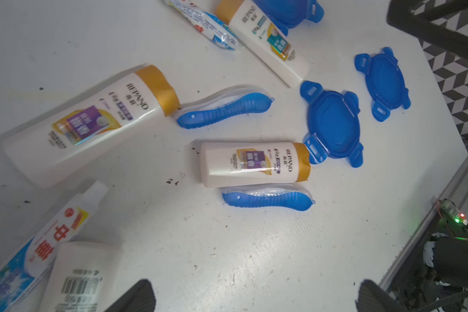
<question>left or right of the gripper, the blue lid at pixel <333, 109>?
A: left B: right</question>
<answer>B</answer>
<question>Check whether the gold cap at pixel <151, 75> sits less than 8.5 cm away from the jaw tips.
A: Yes B: No</question>
<answer>B</answer>
<question>How far laterally do the gripper fingers have to travel to be aligned with the white tube at pixel <207, 22>?
A: 3.8 cm to the left B: 3.8 cm to the right</question>
<answer>A</answer>
